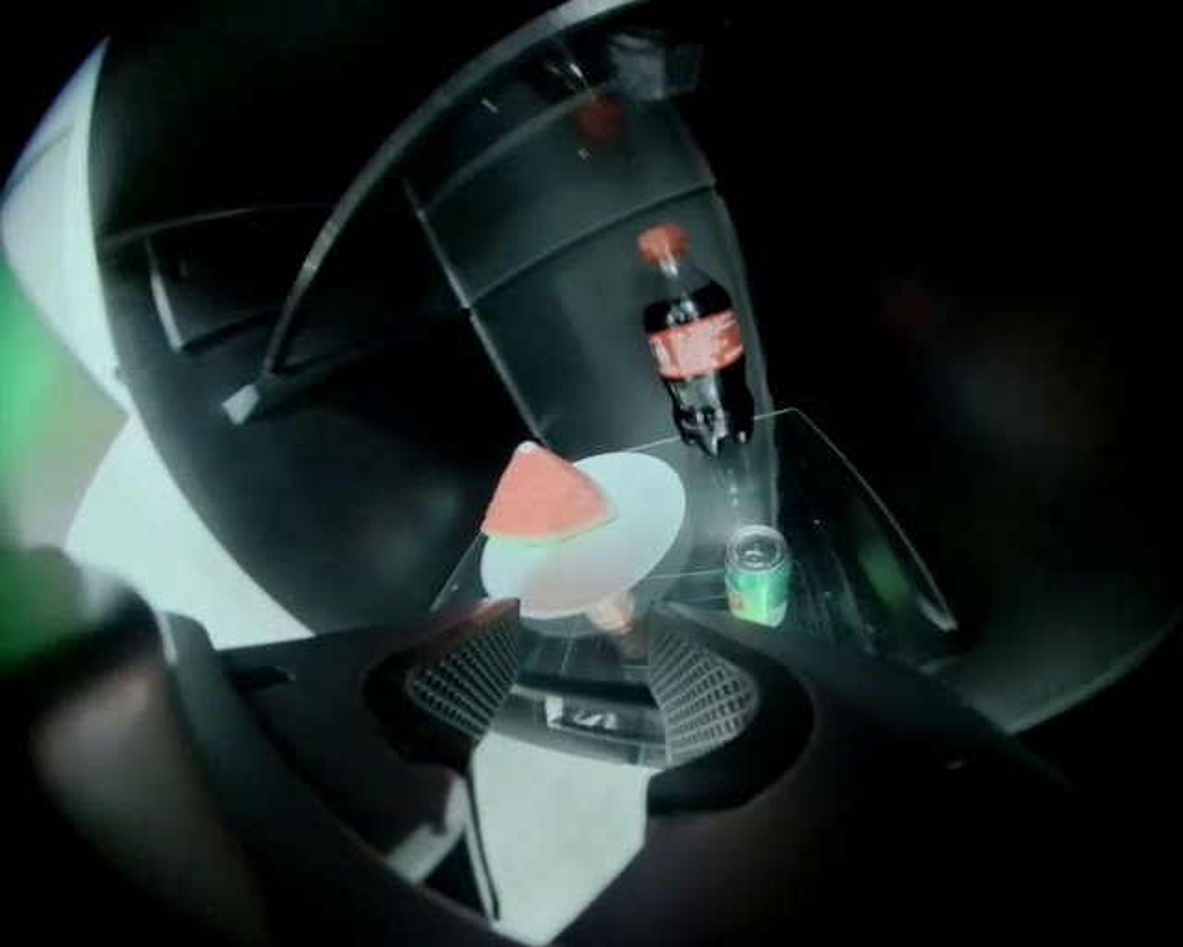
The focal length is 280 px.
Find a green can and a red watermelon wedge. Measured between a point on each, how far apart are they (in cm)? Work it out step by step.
Green can: at (756, 576), depth ≈ 21.6 cm
Red watermelon wedge: at (546, 498), depth ≈ 17.9 cm
Offset in the image plane ≈ 19.0 cm
Depth offset = 21.6 − 17.9 = 3.7 cm
Distance = √(offset in the image plane² + depth offset²) = √(19.0² + 3.7²) = 19.4 cm
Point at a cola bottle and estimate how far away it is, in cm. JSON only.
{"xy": [694, 354], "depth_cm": 16.2}
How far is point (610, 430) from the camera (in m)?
0.338
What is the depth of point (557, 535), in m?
0.177
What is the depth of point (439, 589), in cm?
20.5
